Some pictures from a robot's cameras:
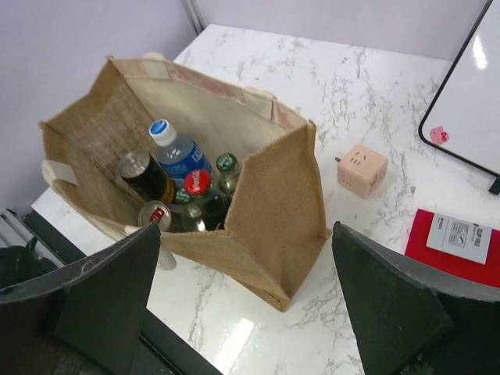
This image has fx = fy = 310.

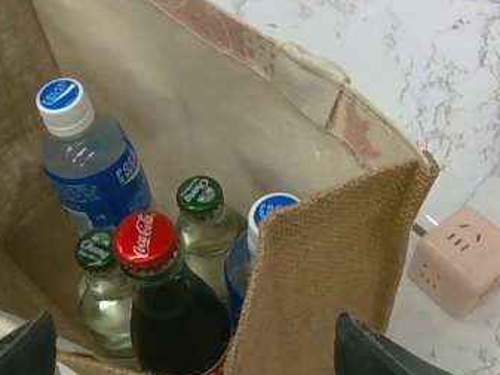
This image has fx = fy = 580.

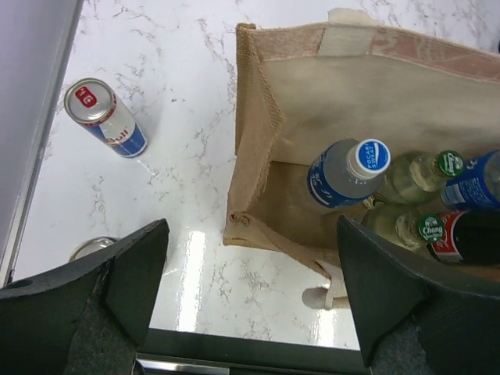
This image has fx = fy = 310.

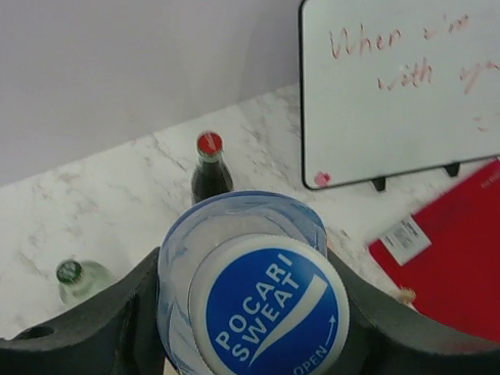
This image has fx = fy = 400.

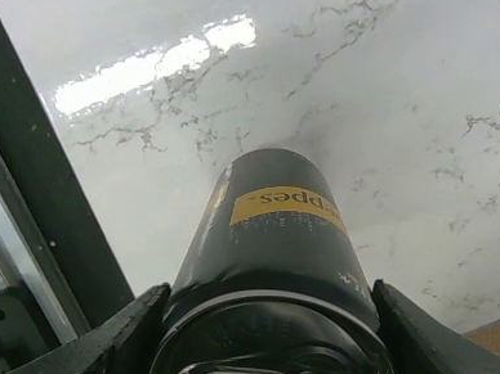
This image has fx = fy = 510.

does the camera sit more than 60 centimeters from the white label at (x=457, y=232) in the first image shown no
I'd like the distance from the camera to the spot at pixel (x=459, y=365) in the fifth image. 8.3 centimeters
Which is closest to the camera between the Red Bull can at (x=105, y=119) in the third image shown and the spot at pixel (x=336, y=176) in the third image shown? the spot at pixel (x=336, y=176) in the third image shown
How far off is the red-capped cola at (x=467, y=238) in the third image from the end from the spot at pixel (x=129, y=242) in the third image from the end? 30.5 centimeters
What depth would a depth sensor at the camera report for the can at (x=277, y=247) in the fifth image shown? 12.1 centimeters
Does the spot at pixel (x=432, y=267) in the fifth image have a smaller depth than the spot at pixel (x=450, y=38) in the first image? yes
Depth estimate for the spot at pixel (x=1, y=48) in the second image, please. 40.3 centimeters
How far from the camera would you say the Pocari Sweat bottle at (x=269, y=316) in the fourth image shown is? 7.3 centimeters
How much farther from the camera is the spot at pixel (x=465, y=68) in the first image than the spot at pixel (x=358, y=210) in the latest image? 17.2 centimeters
